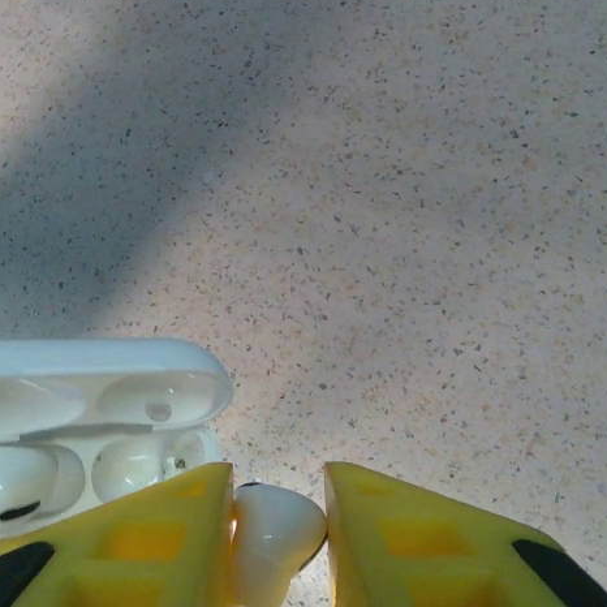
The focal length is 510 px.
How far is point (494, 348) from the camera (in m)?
0.25
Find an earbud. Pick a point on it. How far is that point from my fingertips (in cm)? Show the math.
Where the fingertips would meet: pixel (279, 489), depth ≈ 9.3 cm
Earbud: pixel (16, 483), depth ≈ 10.0 cm
Forward = object depth − fingertip depth = 10.0 − 9.3 = 0.7 cm
Right of the fingertips ≈ -5.2 cm
Down from the fingertips ≈ 0.2 cm
Distance = √(forward² + right² + down²) = √(0.7² + (-5.2)² + 0.2²) = 5.3 cm
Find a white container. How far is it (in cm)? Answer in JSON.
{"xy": [82, 423], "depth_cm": 10.7}
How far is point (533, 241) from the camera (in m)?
0.25
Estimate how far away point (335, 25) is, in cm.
28.8
